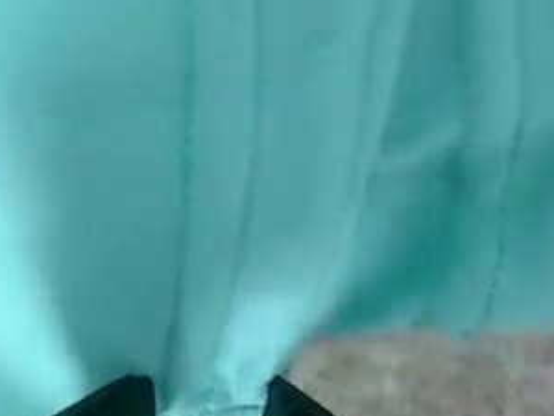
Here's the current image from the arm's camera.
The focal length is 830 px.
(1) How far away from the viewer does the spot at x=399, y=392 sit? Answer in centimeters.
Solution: ~13.6 cm.
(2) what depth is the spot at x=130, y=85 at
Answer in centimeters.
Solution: ~10.2 cm.
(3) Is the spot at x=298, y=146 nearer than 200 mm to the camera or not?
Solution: Yes.
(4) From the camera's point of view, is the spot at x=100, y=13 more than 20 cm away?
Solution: No.
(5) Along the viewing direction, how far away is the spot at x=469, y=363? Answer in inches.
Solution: ~5.2 in.
